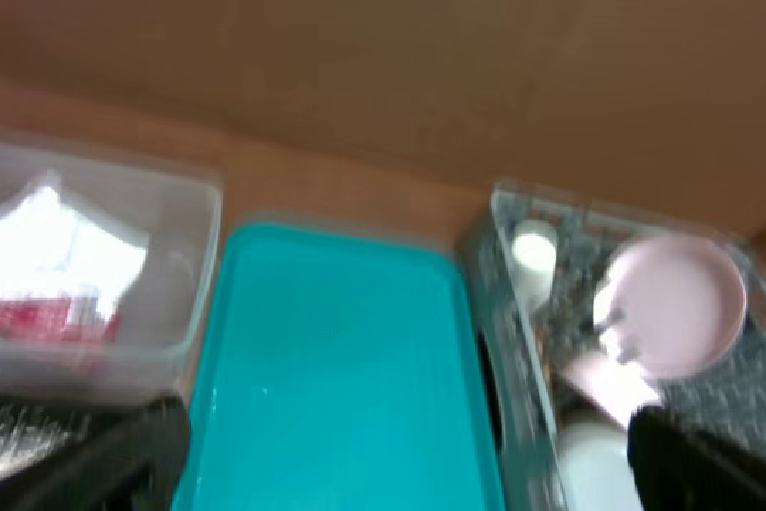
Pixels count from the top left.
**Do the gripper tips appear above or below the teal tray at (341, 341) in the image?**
below

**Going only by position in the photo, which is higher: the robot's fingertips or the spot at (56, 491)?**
the robot's fingertips

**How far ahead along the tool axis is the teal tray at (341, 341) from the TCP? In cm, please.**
35.0 cm

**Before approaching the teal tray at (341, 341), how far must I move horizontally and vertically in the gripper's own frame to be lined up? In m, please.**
0.080 m to the left / 0.239 m down

